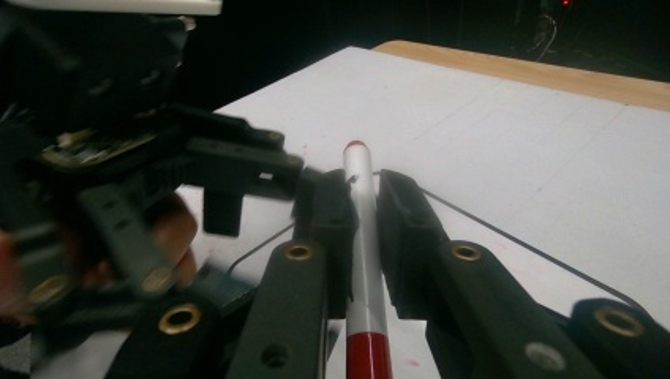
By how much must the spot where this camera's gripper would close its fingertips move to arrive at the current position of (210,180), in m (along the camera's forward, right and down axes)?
(0.034, -0.062, -0.010)

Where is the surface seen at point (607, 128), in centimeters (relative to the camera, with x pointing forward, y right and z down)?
(29.1, 23.4, -5.2)

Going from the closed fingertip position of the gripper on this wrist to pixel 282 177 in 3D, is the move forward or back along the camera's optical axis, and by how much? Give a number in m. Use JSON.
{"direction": "forward", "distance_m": 0.033}

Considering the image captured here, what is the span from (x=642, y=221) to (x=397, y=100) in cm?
25.5

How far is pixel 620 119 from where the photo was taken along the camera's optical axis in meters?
0.30

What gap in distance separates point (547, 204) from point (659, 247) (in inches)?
2.44

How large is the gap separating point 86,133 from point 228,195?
0.193 feet

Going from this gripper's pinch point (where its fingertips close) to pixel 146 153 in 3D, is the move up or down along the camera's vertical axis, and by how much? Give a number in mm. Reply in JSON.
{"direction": "up", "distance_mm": 20}

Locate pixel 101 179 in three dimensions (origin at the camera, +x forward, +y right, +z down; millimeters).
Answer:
(113, -77, -3)

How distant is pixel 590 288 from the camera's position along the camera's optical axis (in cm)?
18.6

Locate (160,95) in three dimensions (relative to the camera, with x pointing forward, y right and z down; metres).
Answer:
(0.143, -0.073, -0.039)

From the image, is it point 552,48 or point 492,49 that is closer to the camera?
point 492,49

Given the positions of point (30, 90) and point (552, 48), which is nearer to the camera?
point (30, 90)

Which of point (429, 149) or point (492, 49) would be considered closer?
point (429, 149)

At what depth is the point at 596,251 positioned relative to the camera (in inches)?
8.11

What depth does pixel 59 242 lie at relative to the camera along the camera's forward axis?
92mm

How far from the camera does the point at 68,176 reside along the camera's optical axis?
106 millimetres

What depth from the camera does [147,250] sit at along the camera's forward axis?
96 mm

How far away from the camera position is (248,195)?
150mm

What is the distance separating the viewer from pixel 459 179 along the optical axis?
27.9 centimetres

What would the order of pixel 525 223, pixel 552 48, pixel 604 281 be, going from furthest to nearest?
pixel 552 48, pixel 525 223, pixel 604 281

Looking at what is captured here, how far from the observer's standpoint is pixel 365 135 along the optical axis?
0.36 m

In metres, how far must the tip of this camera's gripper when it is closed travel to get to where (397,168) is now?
0.20

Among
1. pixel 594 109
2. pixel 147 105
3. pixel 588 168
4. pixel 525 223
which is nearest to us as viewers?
pixel 147 105

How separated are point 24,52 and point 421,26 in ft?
4.68

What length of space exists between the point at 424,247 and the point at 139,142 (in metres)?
0.11

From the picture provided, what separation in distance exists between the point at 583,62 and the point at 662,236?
1.83 metres
